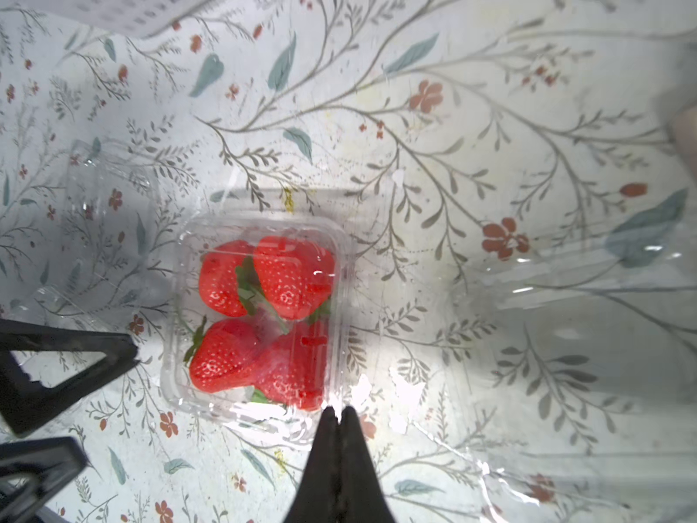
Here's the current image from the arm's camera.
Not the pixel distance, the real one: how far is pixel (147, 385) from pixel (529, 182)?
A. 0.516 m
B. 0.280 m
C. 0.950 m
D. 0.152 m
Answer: B
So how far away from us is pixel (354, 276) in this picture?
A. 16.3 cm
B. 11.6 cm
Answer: A
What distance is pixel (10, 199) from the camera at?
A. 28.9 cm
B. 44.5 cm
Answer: A
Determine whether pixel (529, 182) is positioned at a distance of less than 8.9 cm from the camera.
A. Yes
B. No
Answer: B
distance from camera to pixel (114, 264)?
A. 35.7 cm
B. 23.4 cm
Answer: B
